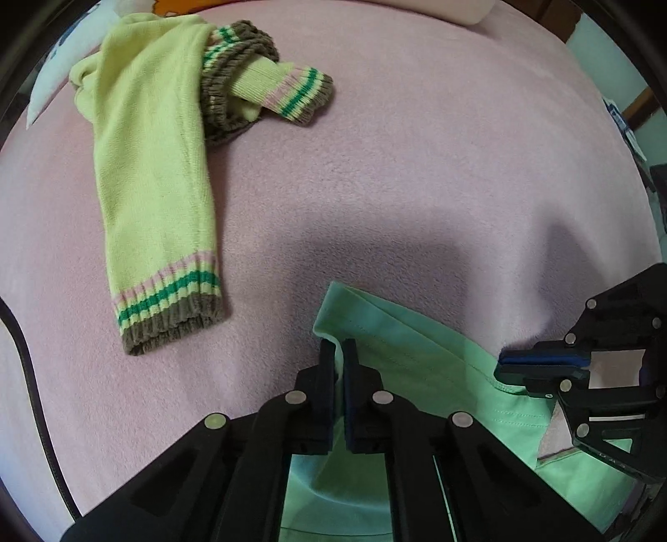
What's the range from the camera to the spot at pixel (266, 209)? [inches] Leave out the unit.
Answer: 6
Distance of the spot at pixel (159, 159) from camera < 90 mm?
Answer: no
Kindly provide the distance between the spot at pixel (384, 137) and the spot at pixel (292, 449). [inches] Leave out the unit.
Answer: 7
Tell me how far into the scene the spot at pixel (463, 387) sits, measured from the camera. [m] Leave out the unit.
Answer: 0.13
